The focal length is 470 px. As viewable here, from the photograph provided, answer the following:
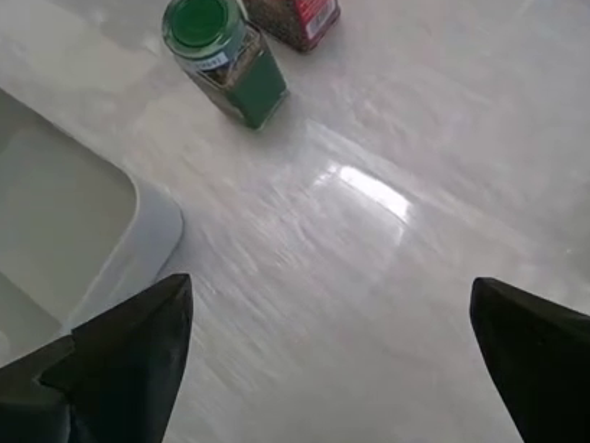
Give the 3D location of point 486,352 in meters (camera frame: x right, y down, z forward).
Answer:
(0.041, 0.028, 0.100)

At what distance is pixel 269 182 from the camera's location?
34.3 cm

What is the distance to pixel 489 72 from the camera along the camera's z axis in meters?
0.322

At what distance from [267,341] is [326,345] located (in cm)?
4.1

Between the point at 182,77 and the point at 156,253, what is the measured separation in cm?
14.7

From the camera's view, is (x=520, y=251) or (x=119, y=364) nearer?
(x=119, y=364)

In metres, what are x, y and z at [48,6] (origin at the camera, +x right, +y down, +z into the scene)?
(-0.222, -0.193, 0.414)

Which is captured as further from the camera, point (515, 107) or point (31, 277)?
point (31, 277)

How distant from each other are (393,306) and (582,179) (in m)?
0.145

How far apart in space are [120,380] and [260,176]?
11.00 inches

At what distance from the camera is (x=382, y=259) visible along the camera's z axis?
12.46 inches

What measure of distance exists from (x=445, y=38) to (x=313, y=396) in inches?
10.39

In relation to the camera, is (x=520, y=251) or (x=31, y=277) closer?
(x=520, y=251)

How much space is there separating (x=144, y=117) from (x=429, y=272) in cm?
24.7

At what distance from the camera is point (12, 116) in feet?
1.252

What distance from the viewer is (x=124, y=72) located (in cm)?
38.5

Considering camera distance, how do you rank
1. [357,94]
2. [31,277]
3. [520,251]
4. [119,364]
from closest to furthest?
[119,364] < [520,251] < [357,94] < [31,277]

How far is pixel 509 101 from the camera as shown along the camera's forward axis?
316 mm

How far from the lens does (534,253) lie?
0.975 ft

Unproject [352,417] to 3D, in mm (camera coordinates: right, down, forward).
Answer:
(37, 126, 304)

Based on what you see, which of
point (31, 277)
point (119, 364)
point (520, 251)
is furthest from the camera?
point (31, 277)

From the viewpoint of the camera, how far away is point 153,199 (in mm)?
290

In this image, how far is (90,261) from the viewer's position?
36.1 cm
